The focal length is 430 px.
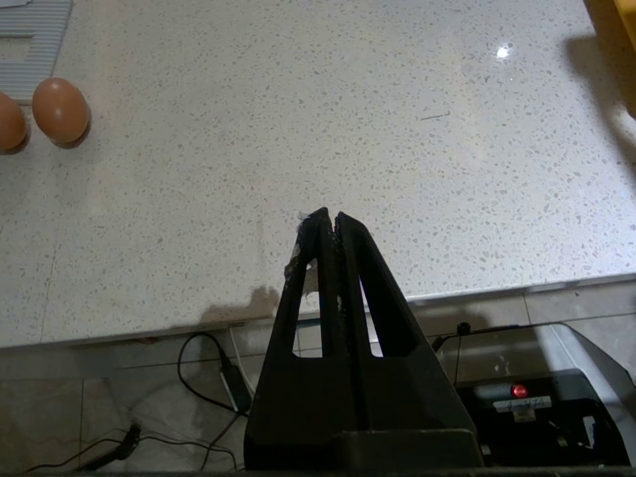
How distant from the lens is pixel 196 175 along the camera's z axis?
1.241 feet

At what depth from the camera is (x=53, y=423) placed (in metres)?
1.197

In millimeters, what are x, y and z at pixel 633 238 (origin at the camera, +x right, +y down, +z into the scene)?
(243, 0, 342)

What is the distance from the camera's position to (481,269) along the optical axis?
0.342m

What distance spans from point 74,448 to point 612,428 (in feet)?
4.360

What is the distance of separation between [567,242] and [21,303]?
0.455 metres

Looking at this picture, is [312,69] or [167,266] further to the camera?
[312,69]

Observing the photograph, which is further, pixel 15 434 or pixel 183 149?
pixel 15 434

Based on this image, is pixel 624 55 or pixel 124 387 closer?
pixel 624 55

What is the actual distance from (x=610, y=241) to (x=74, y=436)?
4.514 ft

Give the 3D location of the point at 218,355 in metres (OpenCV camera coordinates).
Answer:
(-0.288, 0.339, 1.223)

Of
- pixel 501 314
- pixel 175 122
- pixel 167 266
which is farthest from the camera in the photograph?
pixel 501 314

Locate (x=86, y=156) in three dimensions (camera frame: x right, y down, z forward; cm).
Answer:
(-21.9, -7.8, 39.2)

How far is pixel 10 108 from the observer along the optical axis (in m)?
0.381

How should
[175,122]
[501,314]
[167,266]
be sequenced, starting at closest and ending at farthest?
[167,266] → [175,122] → [501,314]

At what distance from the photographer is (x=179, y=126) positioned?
1.292 feet

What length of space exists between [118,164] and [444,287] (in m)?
0.307

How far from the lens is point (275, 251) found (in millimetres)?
354

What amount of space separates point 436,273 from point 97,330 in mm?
281

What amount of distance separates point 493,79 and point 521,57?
3.3 centimetres

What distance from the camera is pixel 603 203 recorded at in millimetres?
351

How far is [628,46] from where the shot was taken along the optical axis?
0.390m

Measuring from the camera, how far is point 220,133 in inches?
15.31
